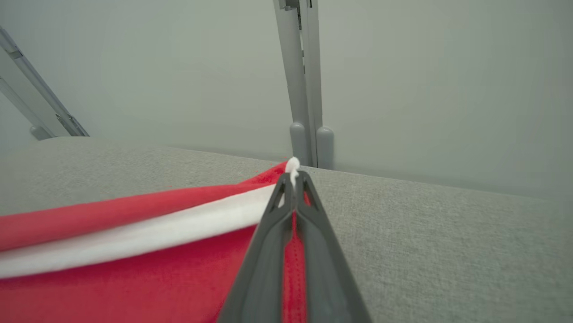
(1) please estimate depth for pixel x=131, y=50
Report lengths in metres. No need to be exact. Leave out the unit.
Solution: 0.54
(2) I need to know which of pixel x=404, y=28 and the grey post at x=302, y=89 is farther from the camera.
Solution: grey post at x=302, y=89
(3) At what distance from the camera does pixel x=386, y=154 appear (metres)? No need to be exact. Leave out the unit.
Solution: 0.48
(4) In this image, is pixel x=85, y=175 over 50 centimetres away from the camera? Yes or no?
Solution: no
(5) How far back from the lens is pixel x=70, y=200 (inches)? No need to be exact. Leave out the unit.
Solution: 9
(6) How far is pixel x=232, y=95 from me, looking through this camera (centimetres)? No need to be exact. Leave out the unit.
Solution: 53
